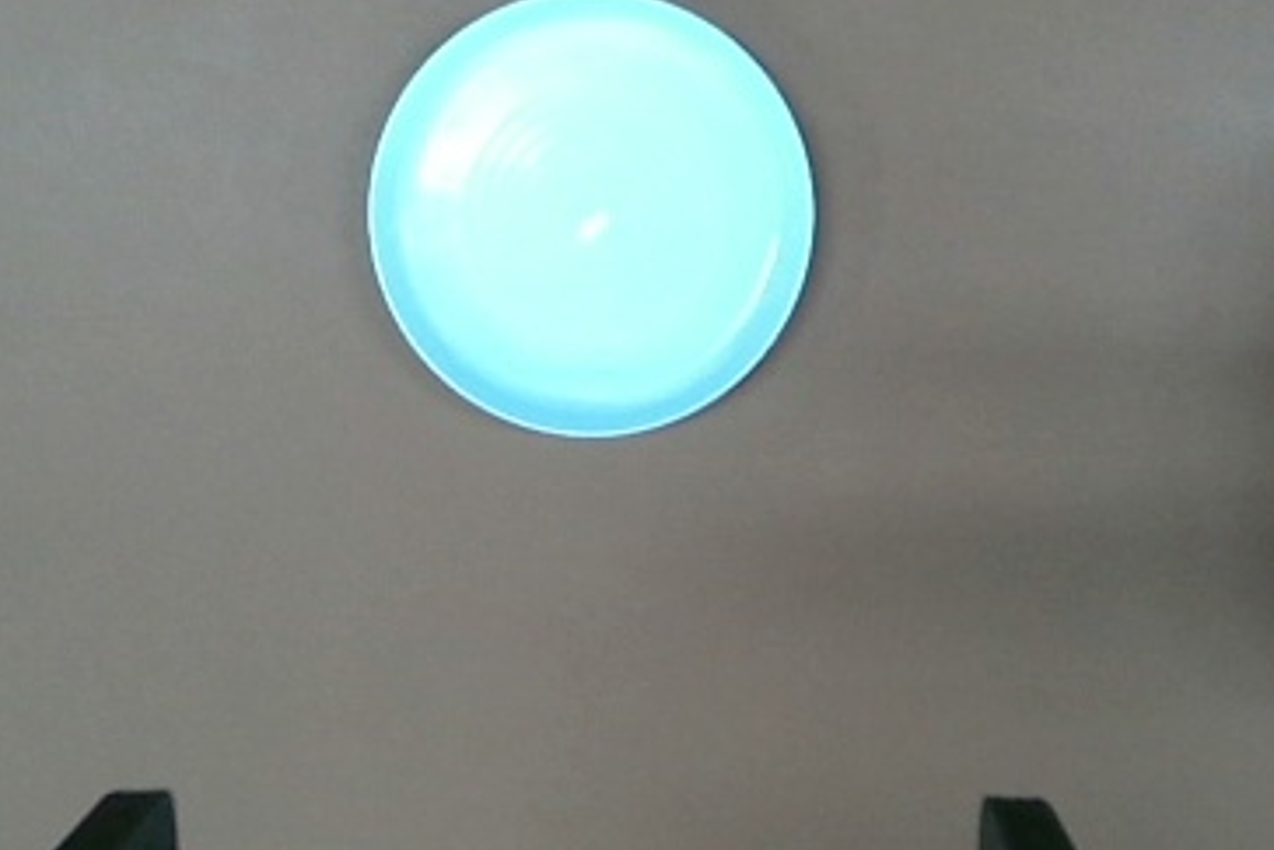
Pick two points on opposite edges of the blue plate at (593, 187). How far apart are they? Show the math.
Physical size ≈ 18.7 cm
Edge pixels: (369, 213), (813, 213)
Apparent size = 813 − 369 = 444 px
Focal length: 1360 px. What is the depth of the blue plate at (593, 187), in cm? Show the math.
Distance = focal length × physical size / apparent size = 1360 × 18.7 / 444 = 57.3 cm
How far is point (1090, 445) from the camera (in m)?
0.59
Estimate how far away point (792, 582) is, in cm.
59.9
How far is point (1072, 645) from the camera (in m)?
0.60
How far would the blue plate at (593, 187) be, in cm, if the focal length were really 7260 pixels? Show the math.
Distance = focal length × physical size / apparent size = 7260 × 18.7 / 444 = 305.8 cm
